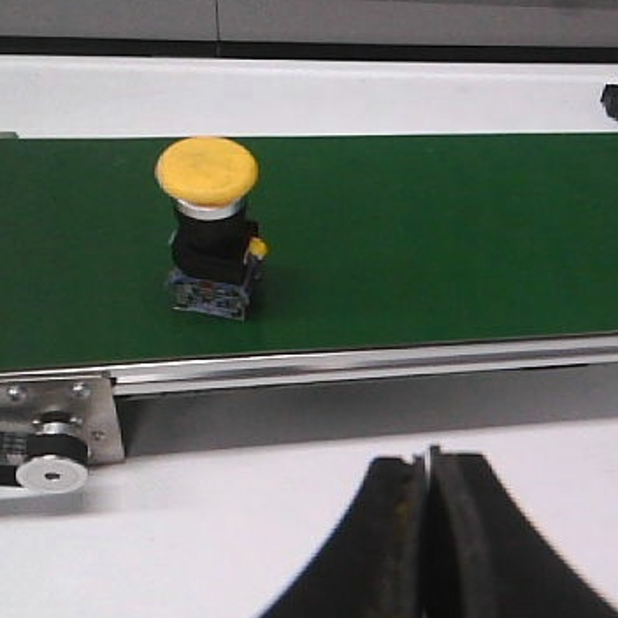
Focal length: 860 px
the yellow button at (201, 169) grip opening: 1.5 inches.
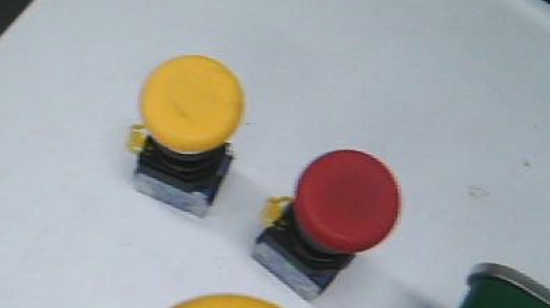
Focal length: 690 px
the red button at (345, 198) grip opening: 1.5 inches.
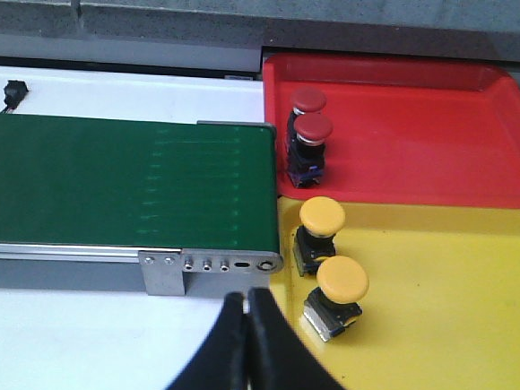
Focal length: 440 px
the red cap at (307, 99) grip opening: 1.4 inches.
